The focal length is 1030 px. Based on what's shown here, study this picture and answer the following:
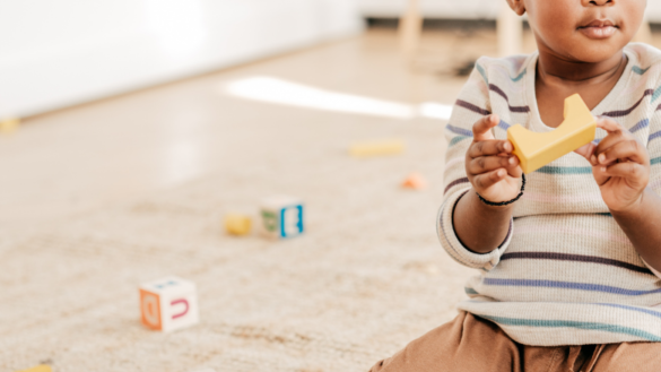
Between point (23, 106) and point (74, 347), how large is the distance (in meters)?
1.34

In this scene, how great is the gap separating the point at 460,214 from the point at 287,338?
13.4 inches

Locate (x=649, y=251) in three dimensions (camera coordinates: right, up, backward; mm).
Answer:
(225, -46, -713)

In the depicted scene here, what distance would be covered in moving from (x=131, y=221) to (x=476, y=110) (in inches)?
31.2

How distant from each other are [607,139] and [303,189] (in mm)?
949

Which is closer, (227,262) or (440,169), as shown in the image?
(227,262)

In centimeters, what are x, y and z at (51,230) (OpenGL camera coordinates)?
(-39, -6, -149)

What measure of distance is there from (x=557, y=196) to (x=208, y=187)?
0.94 meters

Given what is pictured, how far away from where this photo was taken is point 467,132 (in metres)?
0.83

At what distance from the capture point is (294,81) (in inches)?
99.0

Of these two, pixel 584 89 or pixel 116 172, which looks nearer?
pixel 584 89

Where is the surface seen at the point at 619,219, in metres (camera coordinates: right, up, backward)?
(0.20, -0.02, -0.70)

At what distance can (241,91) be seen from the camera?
2457 mm

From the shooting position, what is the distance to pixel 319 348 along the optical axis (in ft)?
3.35

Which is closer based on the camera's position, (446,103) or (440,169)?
(440,169)

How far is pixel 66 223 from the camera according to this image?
1519 millimetres

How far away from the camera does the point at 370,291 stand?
45.6 inches

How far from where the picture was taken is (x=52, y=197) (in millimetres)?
1691

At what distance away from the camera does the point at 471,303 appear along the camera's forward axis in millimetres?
824

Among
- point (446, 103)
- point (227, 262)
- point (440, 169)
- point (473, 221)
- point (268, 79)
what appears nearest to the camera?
point (473, 221)

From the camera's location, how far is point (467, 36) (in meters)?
2.90

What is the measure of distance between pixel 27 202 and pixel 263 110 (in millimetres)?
679

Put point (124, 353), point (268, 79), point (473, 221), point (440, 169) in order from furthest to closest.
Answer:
point (268, 79)
point (440, 169)
point (124, 353)
point (473, 221)
